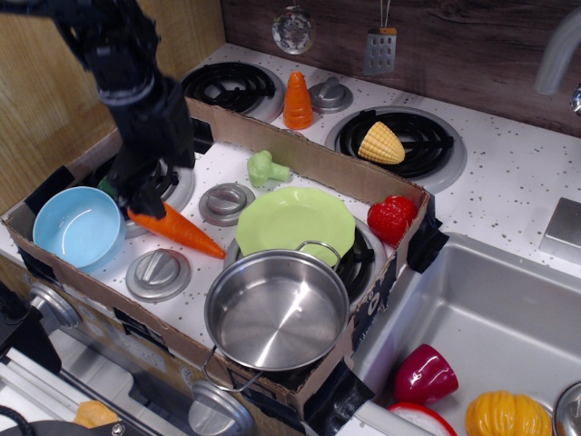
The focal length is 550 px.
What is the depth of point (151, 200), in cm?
40.6
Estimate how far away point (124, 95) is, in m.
0.363
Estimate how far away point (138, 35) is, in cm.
33.7
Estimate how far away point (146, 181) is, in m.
0.398
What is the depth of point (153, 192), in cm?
40.8
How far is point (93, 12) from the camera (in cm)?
29.7
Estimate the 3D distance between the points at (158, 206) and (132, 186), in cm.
3.2
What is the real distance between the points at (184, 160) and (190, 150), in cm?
1.4
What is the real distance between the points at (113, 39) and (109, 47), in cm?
0.8
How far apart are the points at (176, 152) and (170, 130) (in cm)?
2.1
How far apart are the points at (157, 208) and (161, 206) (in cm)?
0.6
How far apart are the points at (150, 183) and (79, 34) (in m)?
0.109
